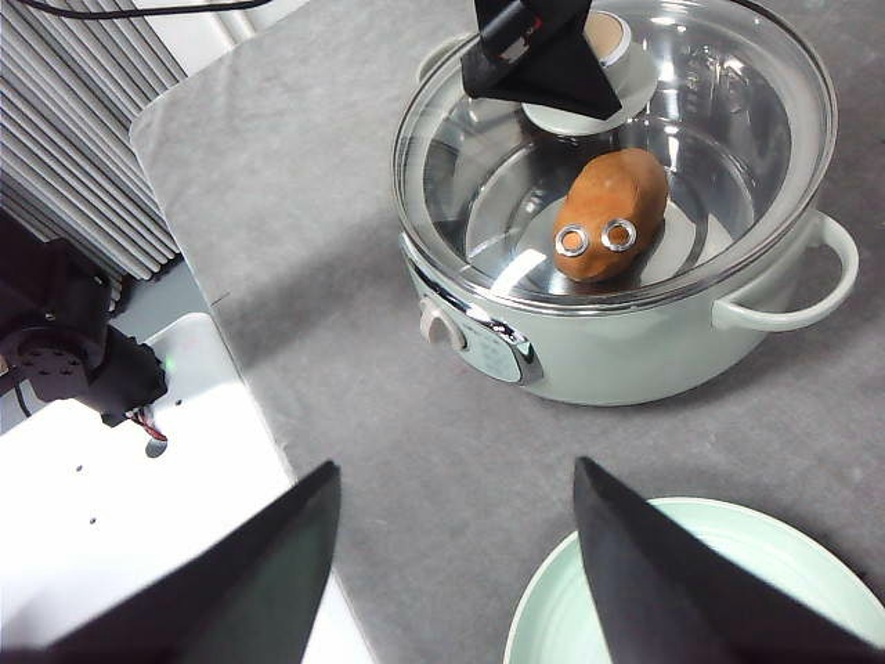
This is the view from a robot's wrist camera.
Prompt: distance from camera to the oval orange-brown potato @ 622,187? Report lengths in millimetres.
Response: approx. 373 millimetres

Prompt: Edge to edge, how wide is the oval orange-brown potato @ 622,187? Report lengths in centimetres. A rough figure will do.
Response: approx. 6 centimetres

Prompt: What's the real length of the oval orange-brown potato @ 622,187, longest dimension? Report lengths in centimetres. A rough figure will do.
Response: approx. 9 centimetres

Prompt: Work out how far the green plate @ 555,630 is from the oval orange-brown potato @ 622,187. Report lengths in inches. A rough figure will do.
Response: approx. 10 inches

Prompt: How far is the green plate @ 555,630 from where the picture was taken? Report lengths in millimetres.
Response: approx. 351 millimetres

